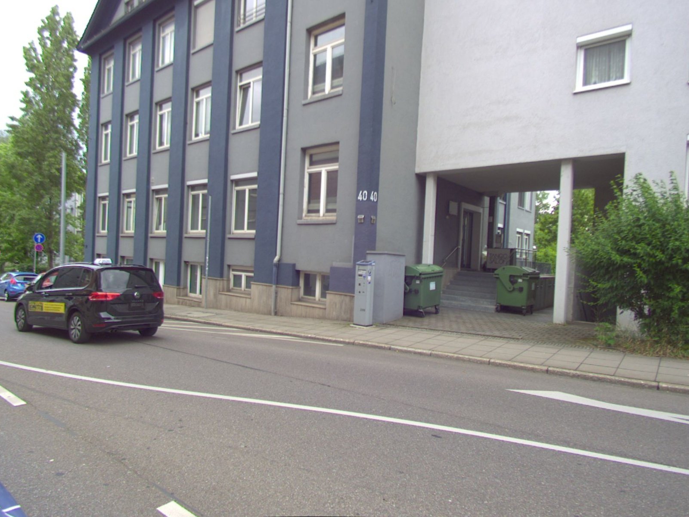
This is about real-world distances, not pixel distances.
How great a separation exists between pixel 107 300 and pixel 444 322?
8.14 metres

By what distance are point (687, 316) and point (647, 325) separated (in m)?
2.64

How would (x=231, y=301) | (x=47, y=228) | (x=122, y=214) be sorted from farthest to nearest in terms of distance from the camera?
(x=47, y=228)
(x=122, y=214)
(x=231, y=301)

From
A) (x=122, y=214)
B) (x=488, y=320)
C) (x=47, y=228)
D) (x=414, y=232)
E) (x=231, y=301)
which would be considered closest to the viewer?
(x=488, y=320)

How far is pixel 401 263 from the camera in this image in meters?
12.1

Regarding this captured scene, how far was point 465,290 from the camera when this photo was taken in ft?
50.8

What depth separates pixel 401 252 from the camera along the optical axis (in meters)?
13.6

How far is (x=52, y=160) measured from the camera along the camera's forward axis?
30616mm

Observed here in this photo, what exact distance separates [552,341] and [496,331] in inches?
50.1

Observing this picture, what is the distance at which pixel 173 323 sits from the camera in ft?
28.2

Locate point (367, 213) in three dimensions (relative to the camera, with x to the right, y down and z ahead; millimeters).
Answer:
(630, -1208, 11856)

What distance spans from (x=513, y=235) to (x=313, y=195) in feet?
73.5

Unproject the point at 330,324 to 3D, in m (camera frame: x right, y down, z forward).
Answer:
(-0.41, 1.79, 12.06)

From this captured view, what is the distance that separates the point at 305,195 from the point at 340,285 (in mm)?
3303

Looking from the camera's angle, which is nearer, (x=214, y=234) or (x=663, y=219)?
(x=663, y=219)

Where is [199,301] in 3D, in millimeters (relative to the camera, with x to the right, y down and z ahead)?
(-5765, 1674, 16706)

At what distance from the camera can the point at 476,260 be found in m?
18.6

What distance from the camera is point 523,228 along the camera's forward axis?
115ft

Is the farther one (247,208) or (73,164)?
(73,164)

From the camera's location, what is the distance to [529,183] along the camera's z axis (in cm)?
1602

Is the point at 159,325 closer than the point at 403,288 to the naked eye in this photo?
Yes

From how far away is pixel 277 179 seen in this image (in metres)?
14.1

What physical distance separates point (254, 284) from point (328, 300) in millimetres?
3374
